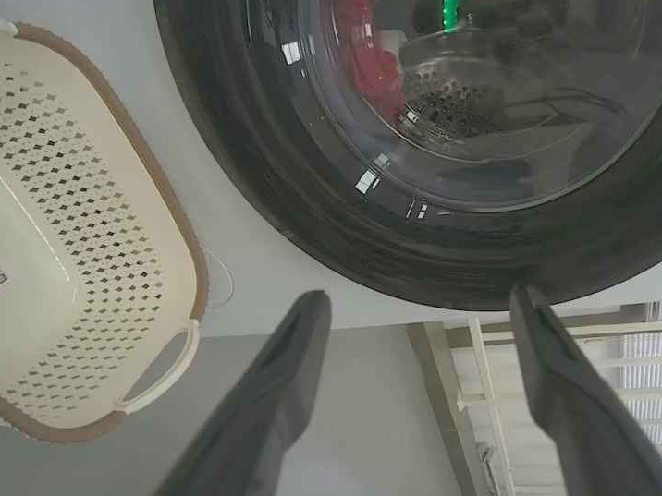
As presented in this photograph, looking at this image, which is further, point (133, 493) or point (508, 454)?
point (508, 454)

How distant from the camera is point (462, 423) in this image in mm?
1731

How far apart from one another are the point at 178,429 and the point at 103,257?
0.270 meters

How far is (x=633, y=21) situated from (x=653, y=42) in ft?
0.070

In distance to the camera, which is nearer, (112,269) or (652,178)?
(652,178)

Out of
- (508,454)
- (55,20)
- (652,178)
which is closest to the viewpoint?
(652,178)

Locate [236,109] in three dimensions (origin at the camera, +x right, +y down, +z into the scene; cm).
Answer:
(-7.5, -11.3, 39.6)

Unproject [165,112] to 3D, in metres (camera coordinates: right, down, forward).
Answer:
(-0.146, -0.123, 0.450)

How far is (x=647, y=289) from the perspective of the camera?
0.372 metres

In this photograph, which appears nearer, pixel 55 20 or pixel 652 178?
pixel 652 178

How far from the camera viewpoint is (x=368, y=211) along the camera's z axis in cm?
42.5

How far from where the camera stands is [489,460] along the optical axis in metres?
1.876

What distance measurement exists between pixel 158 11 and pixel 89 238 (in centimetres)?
24.1

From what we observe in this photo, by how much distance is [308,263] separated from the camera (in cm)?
46.6

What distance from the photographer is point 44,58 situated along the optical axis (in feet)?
1.319

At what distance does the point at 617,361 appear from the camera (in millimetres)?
1445

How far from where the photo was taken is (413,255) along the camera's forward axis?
1.379 feet

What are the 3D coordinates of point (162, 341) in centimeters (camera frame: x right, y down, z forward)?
(-16.9, 9.7, 51.1)

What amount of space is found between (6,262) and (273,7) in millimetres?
329

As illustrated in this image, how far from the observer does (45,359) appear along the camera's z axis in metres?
0.491

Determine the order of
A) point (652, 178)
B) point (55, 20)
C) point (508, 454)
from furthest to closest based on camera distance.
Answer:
point (508, 454)
point (55, 20)
point (652, 178)

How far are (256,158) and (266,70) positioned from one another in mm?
72

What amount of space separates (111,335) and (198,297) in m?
0.101
